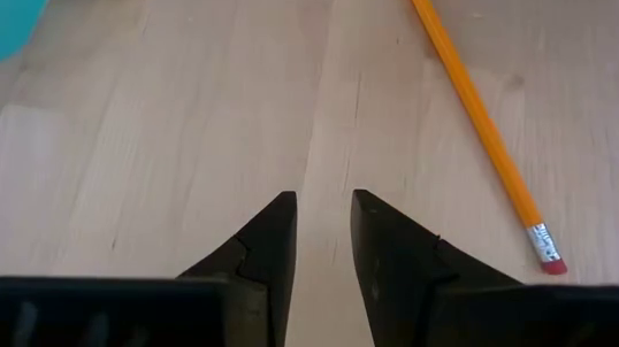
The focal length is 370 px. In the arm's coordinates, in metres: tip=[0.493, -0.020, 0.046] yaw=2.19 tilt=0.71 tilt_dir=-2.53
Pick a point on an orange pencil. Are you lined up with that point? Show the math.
Orange pencil: pixel (552, 262)
Going straight down, the gripper lands at: (313, 231)
Error right in the image ≈ 0.095 m
Error up in the image ≈ -0.013 m
Image right, in the arm's axes = (cos(yaw), sin(yaw)) = (cos(2.19), sin(2.19)) = (-0.580, 0.814)
Image up, in the arm's axes = (-sin(yaw), cos(yaw)) = (-0.814, -0.580)
Move = error right · image right + error up · image up = 0.095 · (-0.580, 0.814) + (-0.013) · (-0.814, -0.580) = (-0.045, 0.085) m
New position = tip + move = (0.493, -0.020) + (-0.045, 0.085) = (0.448, 0.065) m
Distance to move = √((-0.045)² + 0.085²) = 0.096 m
Lined up (within 0.02 m)? 0.096 ≥ 0.02, so no
